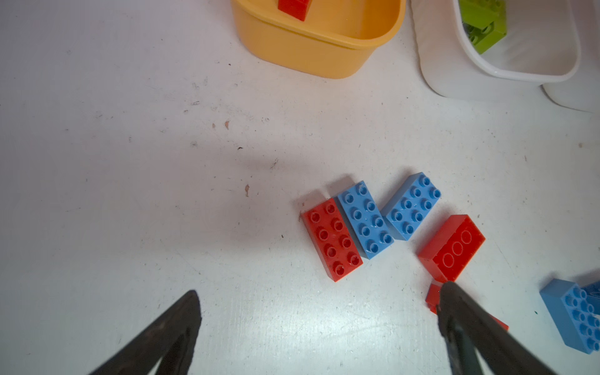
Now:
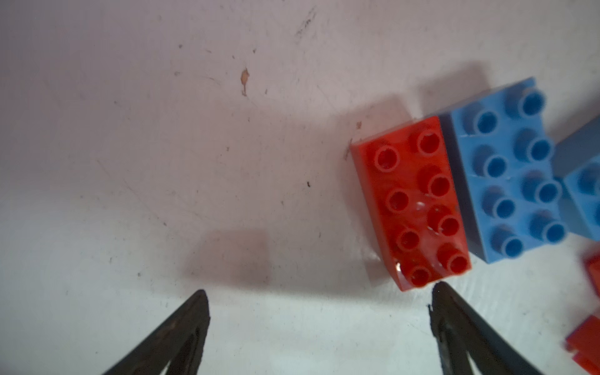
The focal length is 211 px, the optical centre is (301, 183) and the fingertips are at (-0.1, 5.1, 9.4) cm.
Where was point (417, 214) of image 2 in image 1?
[333, 240]
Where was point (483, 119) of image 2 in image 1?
[349, 197]
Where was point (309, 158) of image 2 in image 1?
[281, 222]
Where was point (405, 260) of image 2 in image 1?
[332, 262]
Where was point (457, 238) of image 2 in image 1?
[351, 248]
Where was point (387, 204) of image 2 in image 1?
[319, 237]
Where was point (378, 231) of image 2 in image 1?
[319, 253]
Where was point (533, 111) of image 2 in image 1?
[364, 193]
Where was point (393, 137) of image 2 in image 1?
[317, 208]
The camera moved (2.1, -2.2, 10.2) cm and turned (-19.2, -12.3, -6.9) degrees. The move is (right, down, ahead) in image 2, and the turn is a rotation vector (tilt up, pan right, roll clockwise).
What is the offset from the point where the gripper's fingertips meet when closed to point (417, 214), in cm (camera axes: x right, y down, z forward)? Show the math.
Same point in image 1: (333, 240)
Lens distortion: small
With the camera's turn undone = (333, 240) rotated by (19.2, 12.3, 6.9) degrees = (377, 175)
Shift in x = 377 - 417 = -40 px
Pixels from centre = 377 - 301 = 76 px
Depth = (focal length * move right - pixels from centre * move ahead) / shift = (211 * 2.1 - 76 * 10.2) / (-40) = (443.1 - 775.2) / (-40) = -332.1 / (-40) = 8.3 cm
Right of the camera = (x - centre x) * depth / focal length = (417 - 301) * 8.3 / 211 = 4.6 cm
Down from the camera = (y - centre y) * depth / focal length = (214 - 183) * 8.3 / 211 = 1.2 cm
From the fingertips = (right, down, depth) - fingertips = (4.6, 1.2, 8.3) - (-0.1, 5.1, 9.4) = (4.7, -3.9, -1.1) cm
Would the fingertips close on that exact spot? no
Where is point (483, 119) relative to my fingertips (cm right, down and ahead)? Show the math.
Same point in image 1: (349, 197)
Lens distortion: small
With the camera's turn undone = (349, 197) rotated by (19.2, 12.3, 6.9) degrees = (405, 132)
Shift in x = 405 - 483 = -78 px
Pixels from centre = 405 - 301 = 104 px
Depth = (focal length * move right - pixels from centre * move ahead) / shift = (211 * 2.1 - 104 * 10.2) / (-78) = (443.1 - 1060.8) / (-78) = -617.7 / (-78) = 7.9 cm
Right of the camera = (x - centre x) * depth / focal length = (483 - 301) * 7.9 / 211 = 6.8 cm
Down from the camera = (y - centre y) * depth / focal length = (119 - 183) * 7.9 / 211 = -2.4 cm
From the fingertips = (right, down, depth) - fingertips = (6.8, -2.4, 7.9) - (-0.1, 5.1, 9.4) = (6.9, -7.5, -1.5) cm
Would the fingertips close on that exact spot? no
